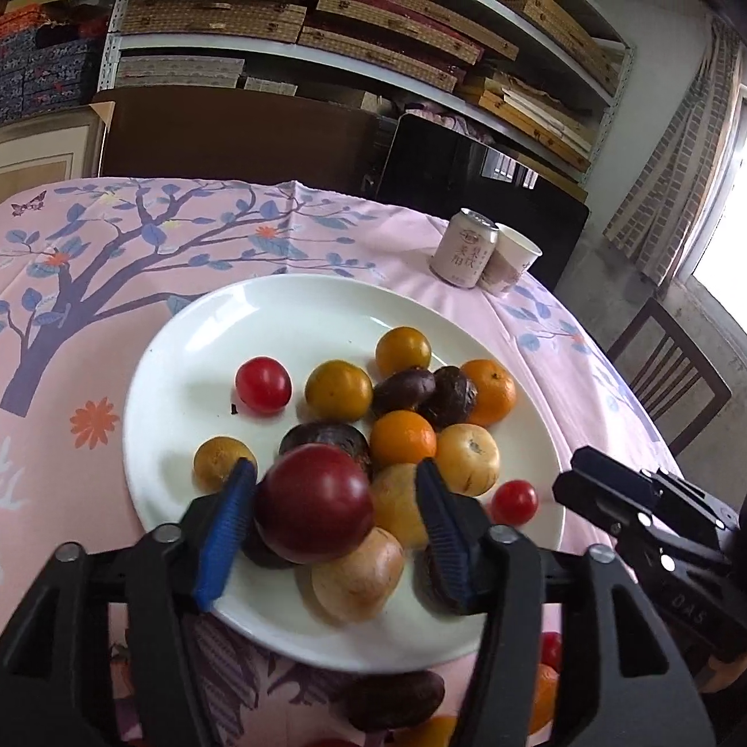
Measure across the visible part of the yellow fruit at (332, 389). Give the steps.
Actual size ≈ 3.6 cm
Edge pixels: (305, 387), (372, 394)
Size in the image = √((372 − 305)² + (394 − 387)²) = 67 px
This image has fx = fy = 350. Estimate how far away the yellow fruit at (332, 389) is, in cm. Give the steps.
Depth = focal length × actual size ÷ size in the image = 350 × 3.6 ÷ 67 = 18.8 cm
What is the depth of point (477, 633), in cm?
11.4
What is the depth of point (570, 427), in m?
0.28
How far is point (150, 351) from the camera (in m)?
0.16
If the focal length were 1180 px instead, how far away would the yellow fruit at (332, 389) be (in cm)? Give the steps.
Depth = focal length × actual size ÷ size in the image = 1180 × 3.6 ÷ 67 = 63.4 cm
